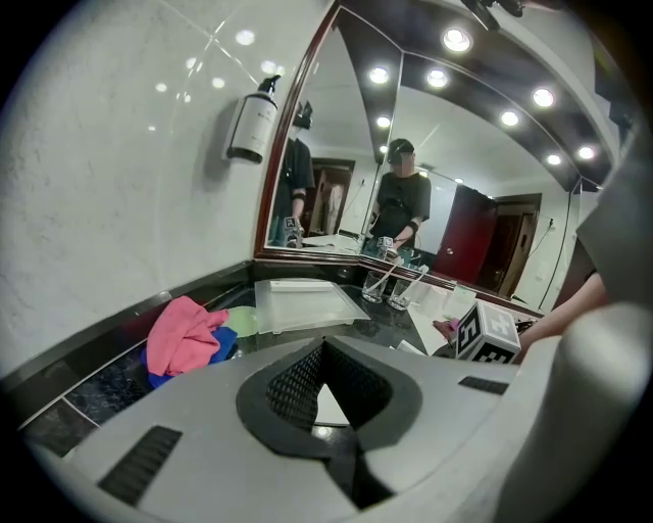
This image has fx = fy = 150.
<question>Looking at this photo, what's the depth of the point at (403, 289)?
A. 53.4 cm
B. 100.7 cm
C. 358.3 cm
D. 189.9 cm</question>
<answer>A. 53.4 cm</answer>
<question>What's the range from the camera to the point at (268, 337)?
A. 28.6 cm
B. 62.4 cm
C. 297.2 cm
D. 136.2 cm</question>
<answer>A. 28.6 cm</answer>
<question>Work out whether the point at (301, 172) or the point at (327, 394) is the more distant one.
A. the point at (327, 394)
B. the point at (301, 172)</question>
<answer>B. the point at (301, 172)</answer>
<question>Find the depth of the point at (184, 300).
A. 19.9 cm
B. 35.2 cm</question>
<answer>A. 19.9 cm</answer>
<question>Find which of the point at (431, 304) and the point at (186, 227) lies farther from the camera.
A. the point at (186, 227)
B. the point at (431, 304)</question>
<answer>B. the point at (431, 304)</answer>
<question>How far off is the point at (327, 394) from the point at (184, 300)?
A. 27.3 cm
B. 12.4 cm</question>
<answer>A. 27.3 cm</answer>
